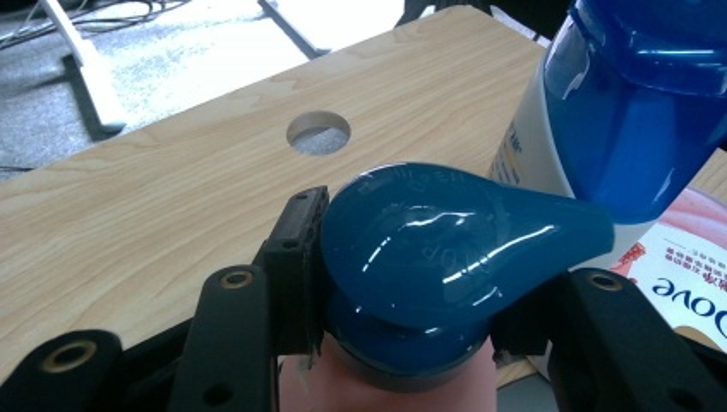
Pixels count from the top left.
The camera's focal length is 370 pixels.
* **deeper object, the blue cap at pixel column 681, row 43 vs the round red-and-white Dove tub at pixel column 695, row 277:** The round red-and-white Dove tub.
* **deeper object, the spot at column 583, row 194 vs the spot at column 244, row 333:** The spot at column 583, row 194.
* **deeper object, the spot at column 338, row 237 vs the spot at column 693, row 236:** The spot at column 693, row 236.
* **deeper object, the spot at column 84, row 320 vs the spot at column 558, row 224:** The spot at column 84, row 320.
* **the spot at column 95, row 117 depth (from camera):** 116 cm.
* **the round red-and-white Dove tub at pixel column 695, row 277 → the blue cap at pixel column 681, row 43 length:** 12 cm.
